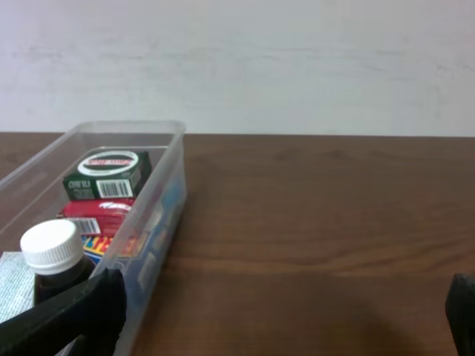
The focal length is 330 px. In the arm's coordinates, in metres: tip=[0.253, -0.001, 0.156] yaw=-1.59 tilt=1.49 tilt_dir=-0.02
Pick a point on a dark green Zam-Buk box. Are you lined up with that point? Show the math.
Dark green Zam-Buk box: at (109, 175)
Spot straight below the gripper: below the image
Offset right in the image ≈ -0.168 m
Offset up in the image ≈ 0.200 m
Image right, in the arm's axes = (cos(yaw), sin(yaw)) = (cos(-1.59), sin(-1.59)) = (-0.019, -1.000)
Image up, in the arm's axes = (-sin(yaw), cos(yaw)) = (1.000, -0.019)
Move = offset right × image right + offset up × image up = -0.168 × (-0.019, -1.000) + 0.200 × (1.000, -0.019) = (0.203, 0.164) m
Goal = tip + move = (0.253, -0.001) + (0.203, 0.164) = (0.456, 0.163) m
Length of the move = √(0.203² + 0.164²) = 0.261 m
Lined up (within 0.02 m)? 0.261 ≥ 0.02, so no
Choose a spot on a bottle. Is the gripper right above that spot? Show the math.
Bottle: at (58, 261)
Spot straight below the gripper: below the image
Offset right in the image ≈ -0.135 m
Offset up in the image ≈ 0.075 m
Image right, in the arm's axes = (cos(yaw), sin(yaw)) = (cos(-1.59), sin(-1.59)) = (-0.019, -1.000)
Image up, in the arm's axes = (-sin(yaw), cos(yaw)) = (1.000, -0.019)
Move = offset right × image right + offset up × image up = -0.135 × (-0.019, -1.000) + 0.075 × (1.000, -0.019) = (0.078, 0.134) m
Goal = tip + move = (0.253, -0.001) + (0.078, 0.134) = (0.331, 0.133) m
Length of the move = √(0.078² + 0.134²) = 0.155 m
Lined up (within 0.02 m)? 0.155 ≥ 0.02, so no
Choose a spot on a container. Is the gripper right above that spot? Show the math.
Container: at (24, 201)
Spot straight below the gripper: below the image
Offset right in the image ≈ -0.240 m
Offset up in the image ≈ 0.178 m
Image right, in the arm's axes = (cos(yaw), sin(yaw)) = (cos(-1.59), sin(-1.59)) = (-0.019, -1.000)
Image up, in the arm's axes = (-sin(yaw), cos(yaw)) = (1.000, -0.019)
Move = offset right × image right + offset up × image up = -0.240 × (-0.019, -1.000) + 0.178 × (1.000, -0.019) = (0.183, 0.237) m
Goal = tip + move = (0.253, -0.001) + (0.183, 0.237) = (0.436, 0.236) m
Length of the move = √(0.183² + 0.237²) = 0.299 m
Lined up (within 0.02 m)? 0.299 ≥ 0.02, so no
